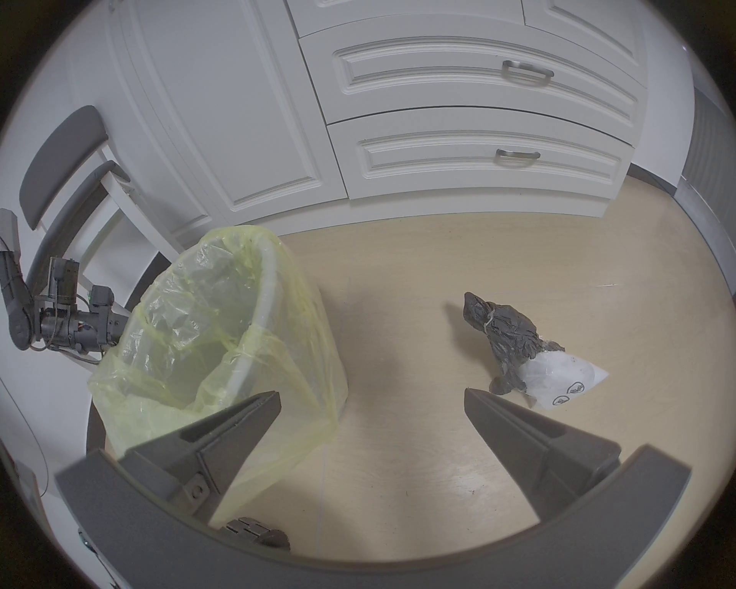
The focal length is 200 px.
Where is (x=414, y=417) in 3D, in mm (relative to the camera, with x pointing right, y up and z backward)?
(67, -175, -253)

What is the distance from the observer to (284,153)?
36.6 cm

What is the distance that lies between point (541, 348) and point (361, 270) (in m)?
0.353

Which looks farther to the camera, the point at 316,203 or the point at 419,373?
the point at 316,203

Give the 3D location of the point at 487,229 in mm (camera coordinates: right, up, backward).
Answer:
(291, 159, -427)

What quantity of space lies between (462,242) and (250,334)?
1.476ft

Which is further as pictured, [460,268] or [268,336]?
[460,268]

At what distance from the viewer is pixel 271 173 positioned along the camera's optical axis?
40.4 cm

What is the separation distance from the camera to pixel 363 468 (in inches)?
8.81

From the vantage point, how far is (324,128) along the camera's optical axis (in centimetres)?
32.2

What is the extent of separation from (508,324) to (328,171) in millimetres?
453

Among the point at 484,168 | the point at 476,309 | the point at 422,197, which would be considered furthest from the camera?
the point at 422,197

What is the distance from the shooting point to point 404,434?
0.242 m

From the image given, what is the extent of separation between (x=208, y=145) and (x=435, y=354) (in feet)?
2.189

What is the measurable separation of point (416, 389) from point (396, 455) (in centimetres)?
10.0

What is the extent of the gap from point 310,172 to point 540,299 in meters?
0.553

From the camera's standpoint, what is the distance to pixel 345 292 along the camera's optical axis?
1.348ft

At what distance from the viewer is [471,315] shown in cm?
25.0

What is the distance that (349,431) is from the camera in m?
0.259

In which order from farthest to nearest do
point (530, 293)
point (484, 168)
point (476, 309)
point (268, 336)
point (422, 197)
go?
point (422, 197) > point (484, 168) > point (530, 293) > point (476, 309) > point (268, 336)

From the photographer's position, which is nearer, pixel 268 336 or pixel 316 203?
pixel 268 336

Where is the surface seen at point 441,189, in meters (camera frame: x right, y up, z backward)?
(0.177, 0.250, -0.424)

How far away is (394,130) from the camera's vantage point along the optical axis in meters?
0.319
